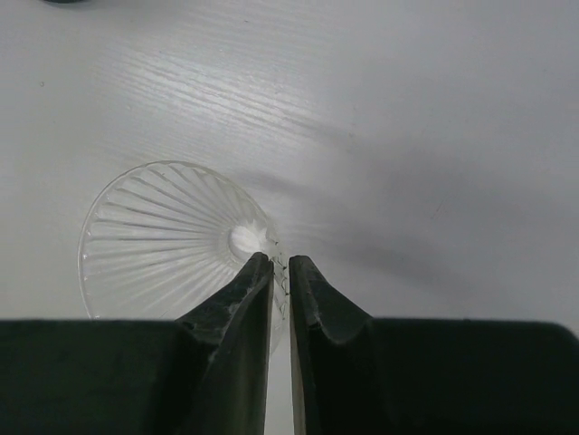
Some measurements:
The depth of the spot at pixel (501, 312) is 21 centimeters.
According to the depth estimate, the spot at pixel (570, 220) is 20 centimeters from the camera.
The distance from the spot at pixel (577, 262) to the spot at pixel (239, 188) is 20 centimeters.
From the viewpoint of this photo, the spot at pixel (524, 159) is 19 centimeters away.
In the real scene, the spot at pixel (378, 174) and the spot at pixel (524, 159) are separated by 8 centimeters, point to point.
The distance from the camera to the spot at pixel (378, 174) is 20 centimeters.
